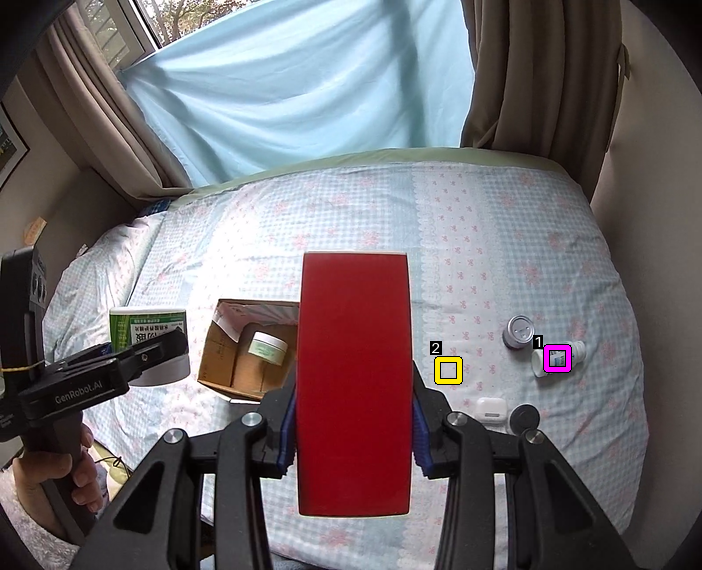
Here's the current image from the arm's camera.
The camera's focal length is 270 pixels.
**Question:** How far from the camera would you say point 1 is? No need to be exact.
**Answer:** 0.33 m.

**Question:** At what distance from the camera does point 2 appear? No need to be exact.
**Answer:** 0.42 m.

